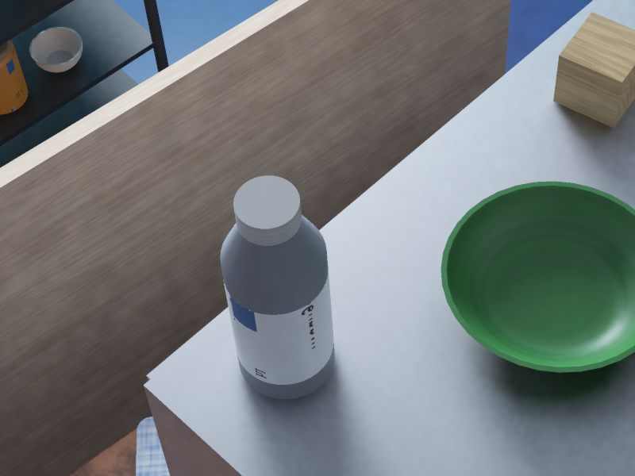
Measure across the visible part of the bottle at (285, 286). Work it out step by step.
Physical span: about 4.9 cm
Edge pixels: (225, 293), (329, 281)
Apparent span = sqrt((329 - 225)^2 + (293 - 281)^2) = 105 px
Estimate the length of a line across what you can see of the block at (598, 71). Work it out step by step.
Physical span: about 5.5 cm
Edge pixels: (580, 113), (620, 24)
Apparent span = sqrt((620 - 580)^2 + (113 - 24)^2) = 98 px
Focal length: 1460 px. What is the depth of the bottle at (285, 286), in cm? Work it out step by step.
Depth = focal length * physical span / apparent span = 1460 * 4.9 / 105 = 68.1 cm
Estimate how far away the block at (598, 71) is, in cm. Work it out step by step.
Depth = focal length * physical span / apparent span = 1460 * 5.5 / 98 = 81.9 cm
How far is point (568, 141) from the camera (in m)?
0.840
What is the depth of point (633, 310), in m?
0.761
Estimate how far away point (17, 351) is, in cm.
154.4
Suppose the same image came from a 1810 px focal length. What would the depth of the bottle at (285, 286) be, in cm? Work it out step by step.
Depth = focal length * physical span / apparent span = 1810 * 4.9 / 105 = 84.5 cm
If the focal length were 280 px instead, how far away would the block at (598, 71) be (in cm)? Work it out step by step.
Depth = focal length * physical span / apparent span = 280 * 5.5 / 98 = 15.7 cm
